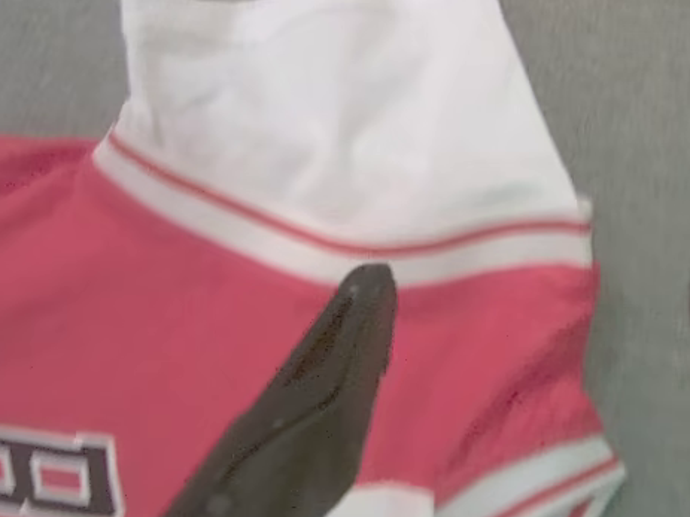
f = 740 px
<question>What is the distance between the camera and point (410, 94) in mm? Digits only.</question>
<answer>237</answer>
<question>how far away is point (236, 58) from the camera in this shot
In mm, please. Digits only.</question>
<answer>254</answer>
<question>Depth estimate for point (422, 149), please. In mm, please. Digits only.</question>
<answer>227</answer>
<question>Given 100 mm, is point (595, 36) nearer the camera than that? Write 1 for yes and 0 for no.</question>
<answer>0</answer>
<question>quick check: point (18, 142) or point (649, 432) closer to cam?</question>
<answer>point (649, 432)</answer>
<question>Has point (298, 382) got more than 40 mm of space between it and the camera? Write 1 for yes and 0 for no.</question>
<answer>1</answer>
